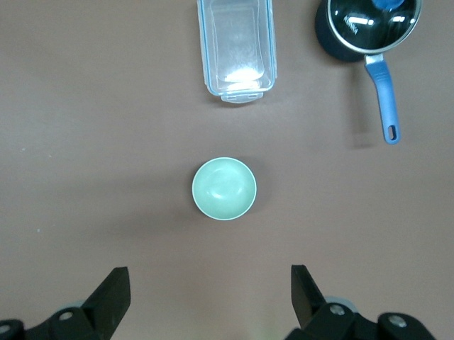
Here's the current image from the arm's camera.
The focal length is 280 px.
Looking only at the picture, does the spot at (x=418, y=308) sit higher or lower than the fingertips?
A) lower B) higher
A
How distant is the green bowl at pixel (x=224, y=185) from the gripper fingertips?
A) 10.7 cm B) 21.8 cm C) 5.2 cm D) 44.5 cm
D
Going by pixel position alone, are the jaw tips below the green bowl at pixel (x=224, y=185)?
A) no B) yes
B
